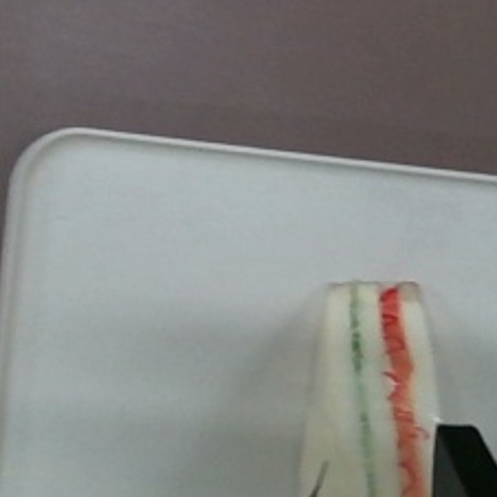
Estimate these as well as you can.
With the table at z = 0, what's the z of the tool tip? ~11.1 inches
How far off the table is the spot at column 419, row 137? ~0.0 inches
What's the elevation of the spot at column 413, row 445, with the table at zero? ~2.4 inches
